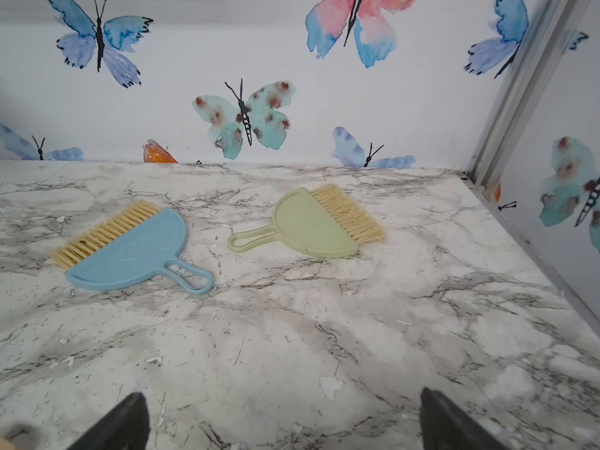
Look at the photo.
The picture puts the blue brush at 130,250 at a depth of 11.1 inches.
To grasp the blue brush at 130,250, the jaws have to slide left.
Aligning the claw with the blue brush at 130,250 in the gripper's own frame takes 5.9 inches left and 1.5 inches down.
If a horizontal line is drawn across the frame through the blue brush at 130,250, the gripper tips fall below it.
